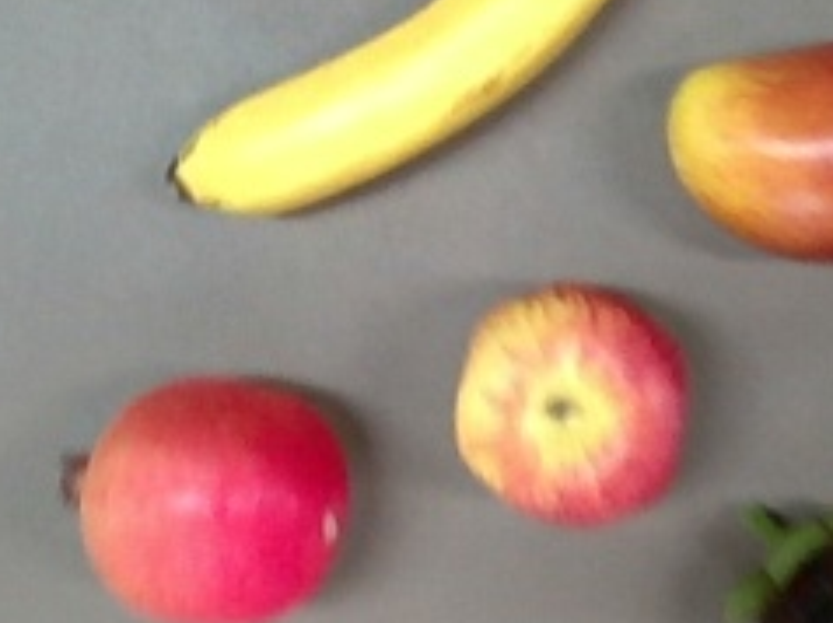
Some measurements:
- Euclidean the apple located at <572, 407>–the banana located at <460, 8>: 12 cm
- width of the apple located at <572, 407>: 7 cm
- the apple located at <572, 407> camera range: 38 cm
